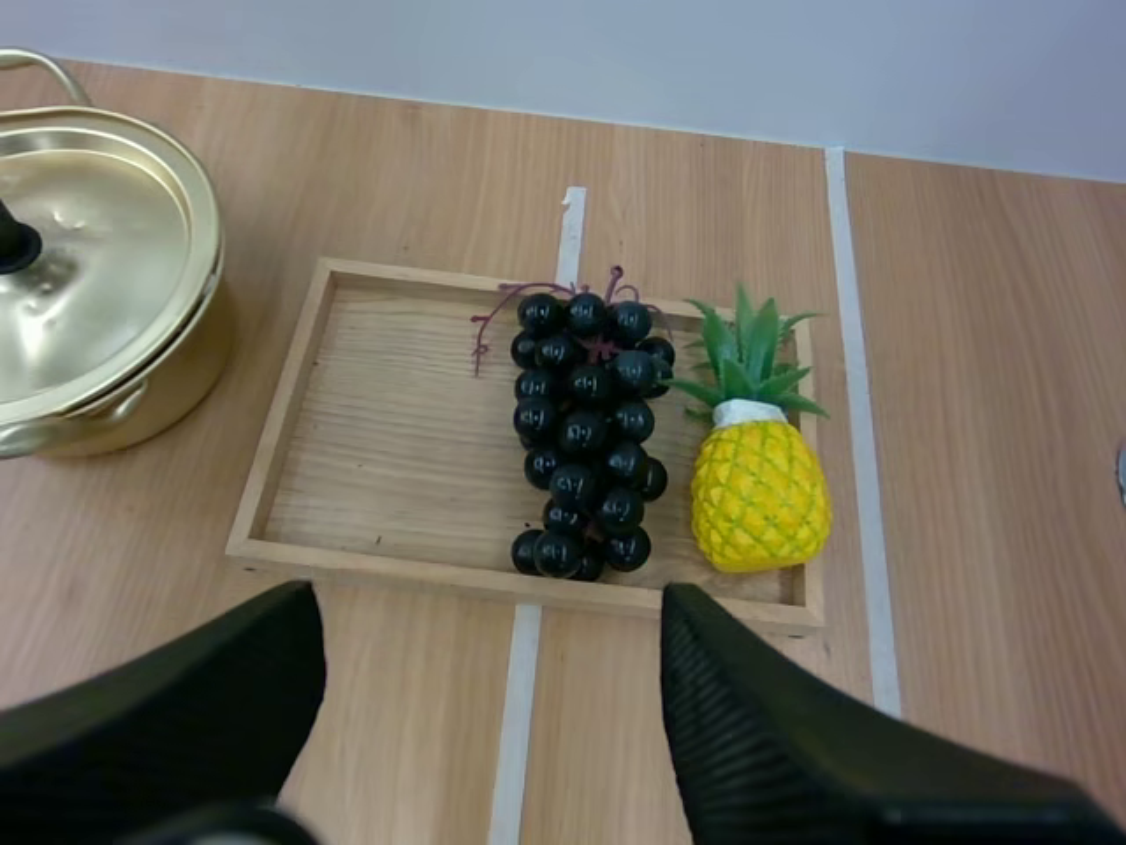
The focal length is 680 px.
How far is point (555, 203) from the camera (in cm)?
41.0
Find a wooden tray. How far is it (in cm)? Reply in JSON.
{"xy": [384, 479], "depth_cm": 32.5}
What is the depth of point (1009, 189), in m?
0.437
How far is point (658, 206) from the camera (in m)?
0.414
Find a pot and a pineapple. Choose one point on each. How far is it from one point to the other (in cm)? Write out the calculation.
Pot: pixel (115, 307), depth: about 28.2 cm
Pineapple: pixel (760, 493), depth: about 27.3 cm
Difference in the image plane: about 27.7 cm
Depth difference = 28.2 - 27.3 = 0.9 cm
Distance = sqrt(difference in the image plane^2 + depth difference^2) = sqrt(27.7^2 + 0.9^2) = 27.7 cm
